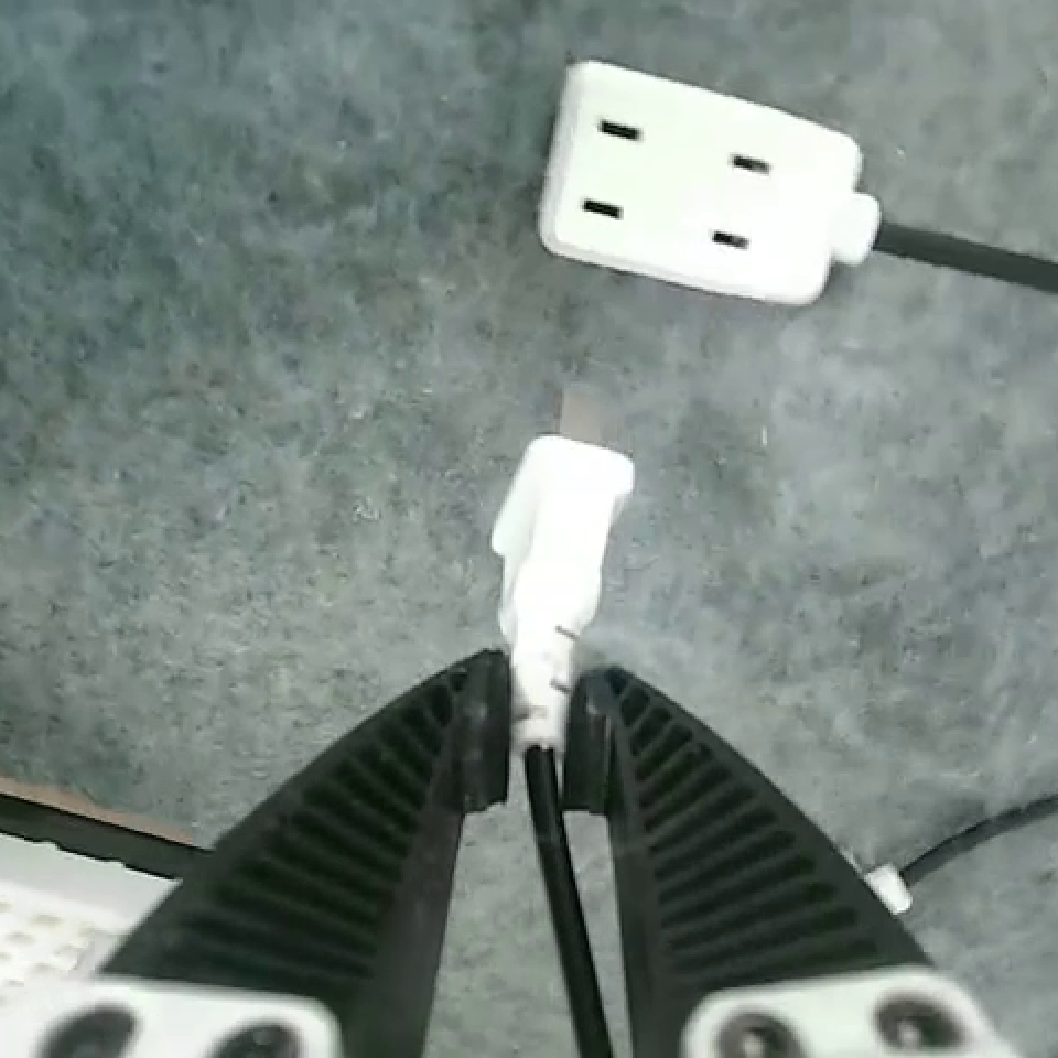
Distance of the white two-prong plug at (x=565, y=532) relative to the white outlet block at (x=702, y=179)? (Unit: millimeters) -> 64
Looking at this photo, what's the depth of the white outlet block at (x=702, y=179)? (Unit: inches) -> 6.3
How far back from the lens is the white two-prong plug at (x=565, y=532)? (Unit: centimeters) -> 14.1
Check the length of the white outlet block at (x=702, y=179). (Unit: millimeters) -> 57
